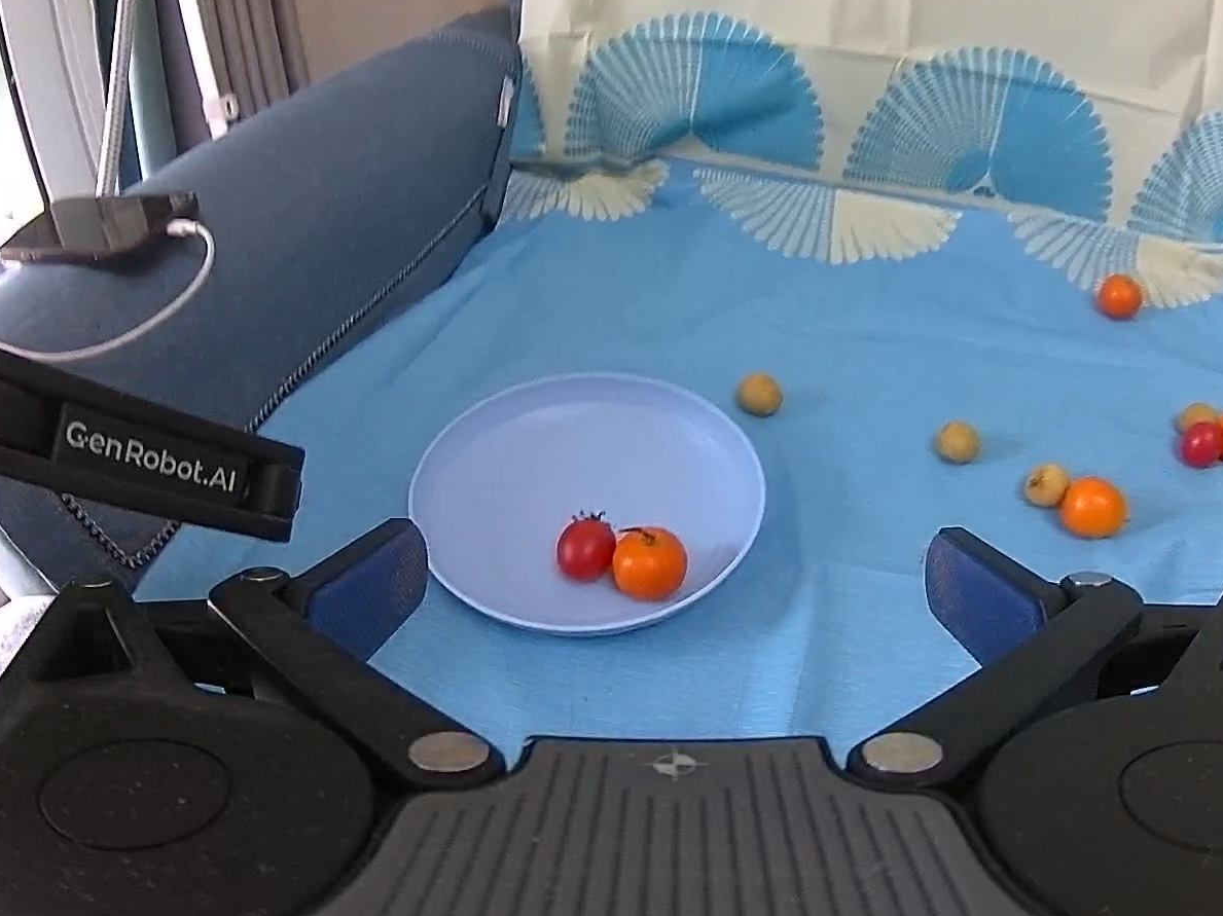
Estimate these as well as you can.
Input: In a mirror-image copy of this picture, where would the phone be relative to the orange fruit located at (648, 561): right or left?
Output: right
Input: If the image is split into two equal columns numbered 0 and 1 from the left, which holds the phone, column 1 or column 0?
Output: column 0
